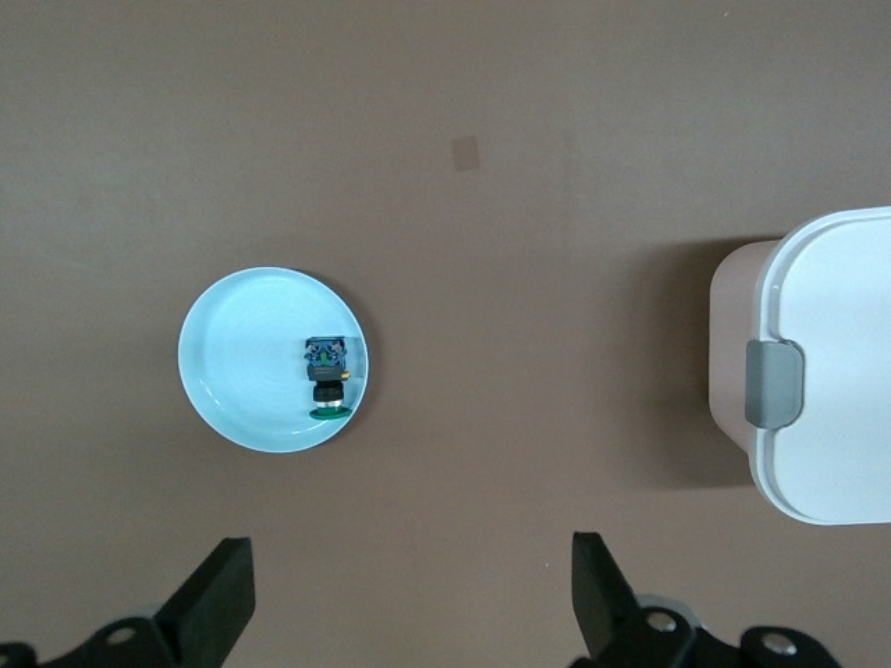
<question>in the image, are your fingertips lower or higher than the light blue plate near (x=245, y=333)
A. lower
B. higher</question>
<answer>A. lower</answer>
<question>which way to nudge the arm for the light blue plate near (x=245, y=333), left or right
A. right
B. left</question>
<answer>B. left</answer>
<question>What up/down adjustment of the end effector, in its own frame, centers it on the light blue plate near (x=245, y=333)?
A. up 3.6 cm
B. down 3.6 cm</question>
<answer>A. up 3.6 cm</answer>
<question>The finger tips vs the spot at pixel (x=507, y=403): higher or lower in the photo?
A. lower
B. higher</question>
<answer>A. lower</answer>
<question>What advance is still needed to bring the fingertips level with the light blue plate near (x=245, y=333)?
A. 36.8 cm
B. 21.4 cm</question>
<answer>A. 36.8 cm</answer>
